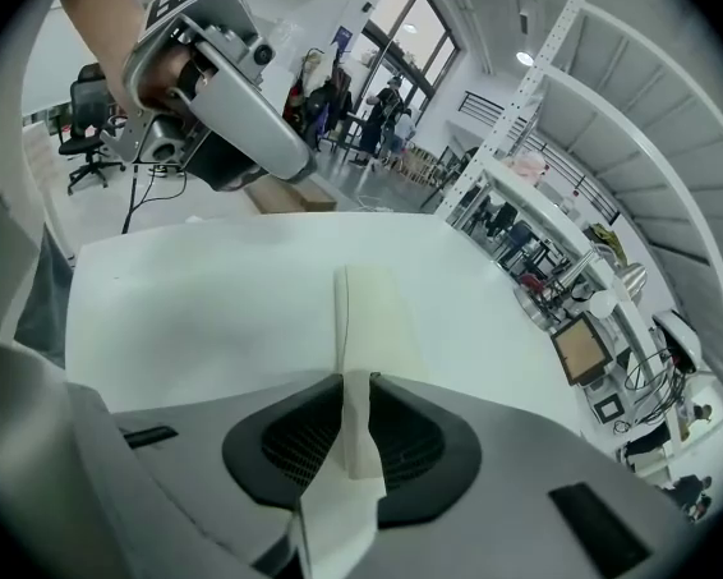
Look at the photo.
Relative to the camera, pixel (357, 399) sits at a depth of 0.13m.
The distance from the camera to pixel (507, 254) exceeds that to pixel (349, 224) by 2.54m.
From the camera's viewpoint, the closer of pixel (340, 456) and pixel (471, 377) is pixel (340, 456).
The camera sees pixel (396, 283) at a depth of 0.24m.
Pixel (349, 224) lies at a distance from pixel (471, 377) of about 0.26m.
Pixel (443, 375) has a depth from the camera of 0.17m.
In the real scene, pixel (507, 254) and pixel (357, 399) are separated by 3.74m, point to point.
